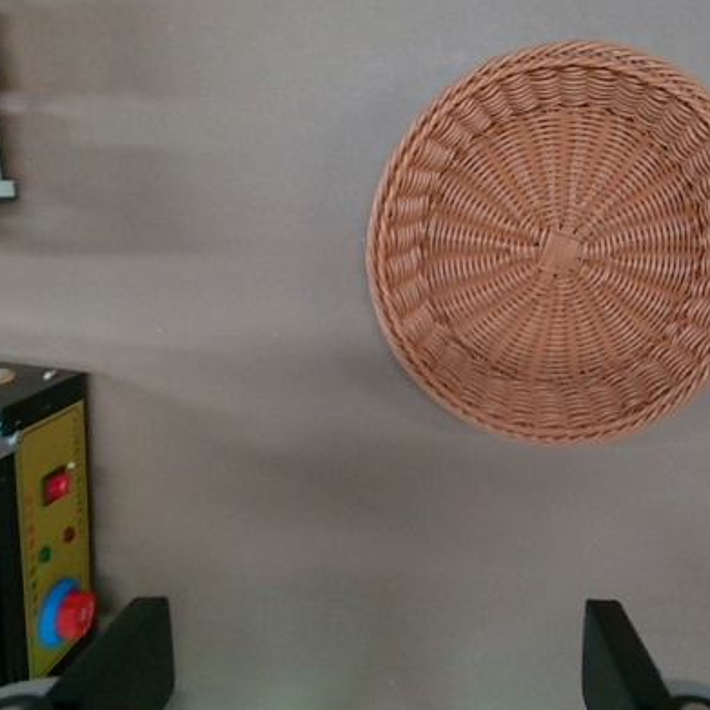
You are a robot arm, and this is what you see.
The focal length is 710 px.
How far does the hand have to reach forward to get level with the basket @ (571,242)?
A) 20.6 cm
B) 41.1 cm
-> B) 41.1 cm
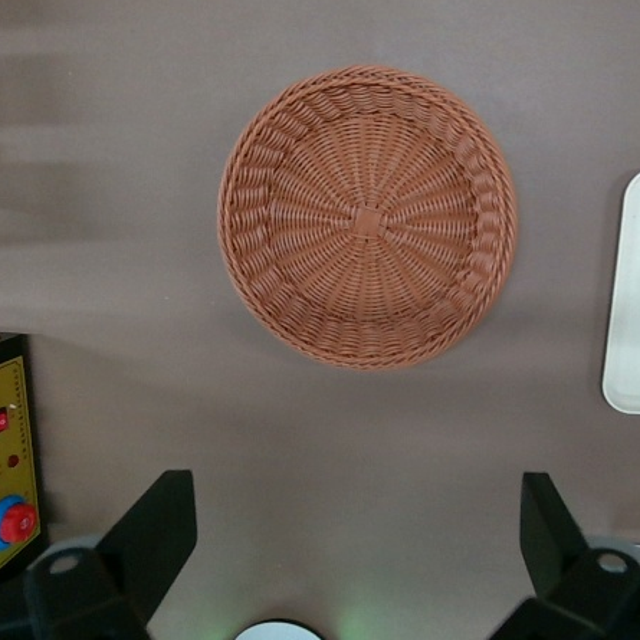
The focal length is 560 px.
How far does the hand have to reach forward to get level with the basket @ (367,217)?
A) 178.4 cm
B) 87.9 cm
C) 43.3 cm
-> C) 43.3 cm
